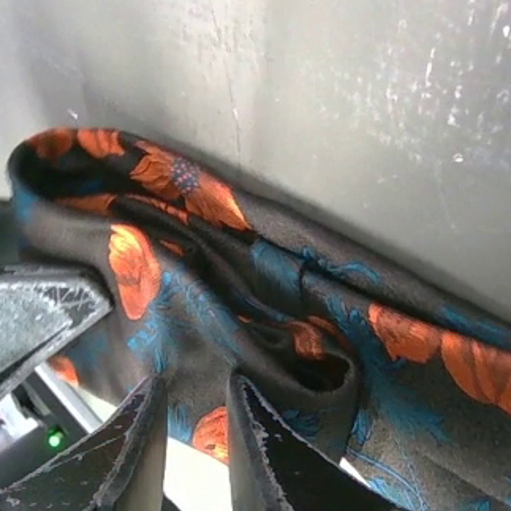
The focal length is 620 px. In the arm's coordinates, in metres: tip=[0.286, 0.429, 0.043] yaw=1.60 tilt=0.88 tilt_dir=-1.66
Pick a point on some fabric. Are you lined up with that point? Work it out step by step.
Fabric: at (459, 415)
Where the gripper would land, going straight down: (196, 386)
Offset right in the image ≈ 0.052 m
Offset up in the image ≈ 0.028 m (measured parallel to the ground, though from here the point appears below the landing spot)
Image right, in the arm's axes = (cos(yaw), sin(yaw)) = (cos(1.60), sin(1.60)) = (-0.029, 1.000)
Image up, in the arm's axes = (-sin(yaw), cos(yaw)) = (-1.000, -0.029)
Move = offset right * image right + offset up * image up = 0.052 * (-0.029, 1.000) + 0.028 * (-1.000, -0.029) = (-0.030, 0.051) m
Goal = tip + move = (0.286, 0.429) + (-0.030, 0.051) = (0.256, 0.480) m
Distance to move = sqrt((-0.030)^2 + 0.051^2) = 0.059 m
Lined up (within 0.02 m)? 0.059 >= 0.02, so no
